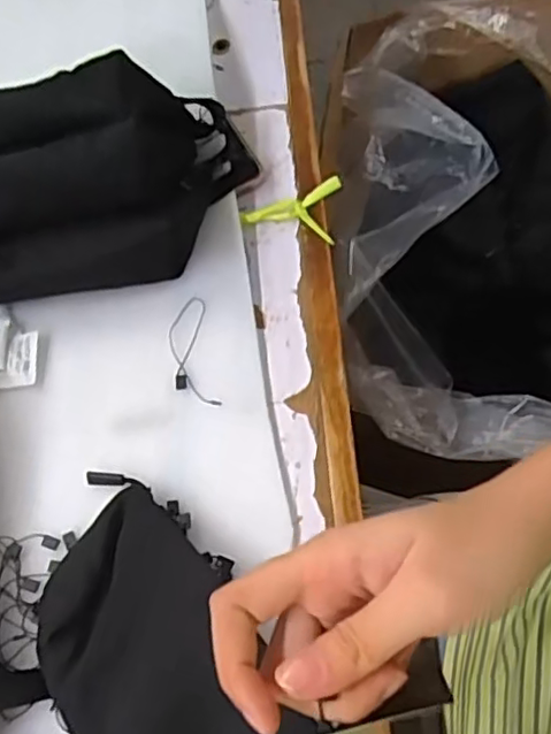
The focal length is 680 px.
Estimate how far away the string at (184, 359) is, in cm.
45.7
